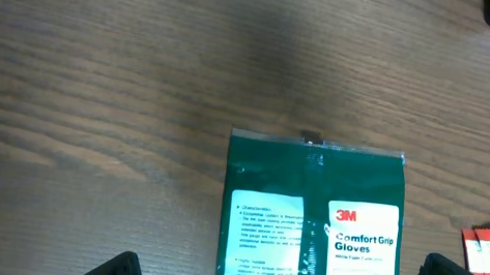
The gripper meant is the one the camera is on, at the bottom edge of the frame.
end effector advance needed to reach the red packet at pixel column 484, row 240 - 143 mm
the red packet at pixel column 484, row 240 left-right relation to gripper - right
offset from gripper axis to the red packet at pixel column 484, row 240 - right by 169 mm and down by 112 mm
